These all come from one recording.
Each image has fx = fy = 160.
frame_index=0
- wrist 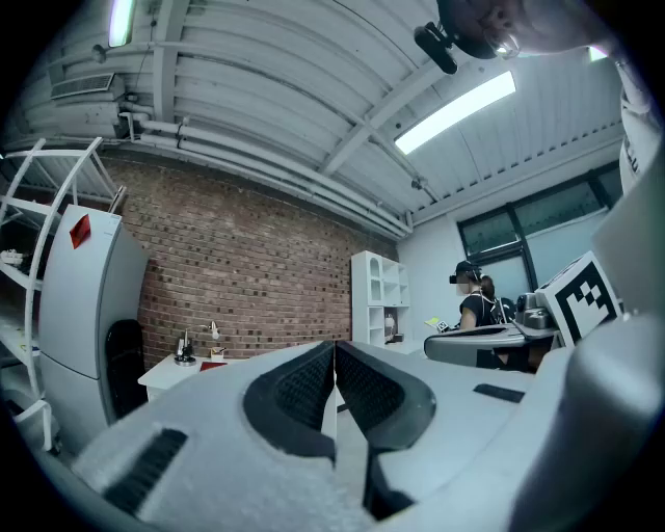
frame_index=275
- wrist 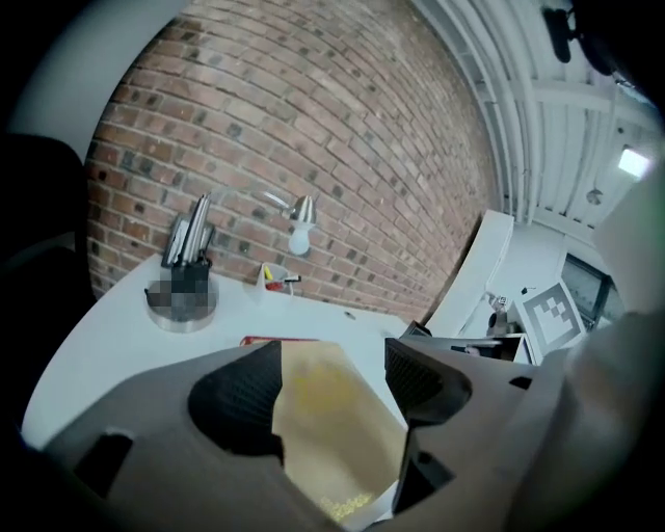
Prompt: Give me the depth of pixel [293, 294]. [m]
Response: 0.58 metres

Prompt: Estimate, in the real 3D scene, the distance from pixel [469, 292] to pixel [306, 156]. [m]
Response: 1.44 metres

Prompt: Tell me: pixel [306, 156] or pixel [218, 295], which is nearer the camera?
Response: pixel [218, 295]

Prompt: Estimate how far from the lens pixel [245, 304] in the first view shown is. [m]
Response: 1.23 metres

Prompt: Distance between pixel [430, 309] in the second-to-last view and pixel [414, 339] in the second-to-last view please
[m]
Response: 0.53 metres

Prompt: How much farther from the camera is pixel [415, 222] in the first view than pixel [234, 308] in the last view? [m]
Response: 2.20 metres

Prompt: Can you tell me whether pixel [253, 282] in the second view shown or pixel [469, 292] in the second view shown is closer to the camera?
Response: pixel [253, 282] in the second view shown

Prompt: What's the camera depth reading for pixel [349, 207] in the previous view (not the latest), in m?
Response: 1.95 metres

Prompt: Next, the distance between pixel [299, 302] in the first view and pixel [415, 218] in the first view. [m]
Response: 2.39 metres

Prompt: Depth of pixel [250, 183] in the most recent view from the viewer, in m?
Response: 0.38 metres

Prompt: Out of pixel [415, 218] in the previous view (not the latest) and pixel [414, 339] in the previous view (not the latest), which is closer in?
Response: pixel [414, 339] in the previous view (not the latest)

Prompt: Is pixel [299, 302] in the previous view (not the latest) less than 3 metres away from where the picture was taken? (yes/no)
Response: yes

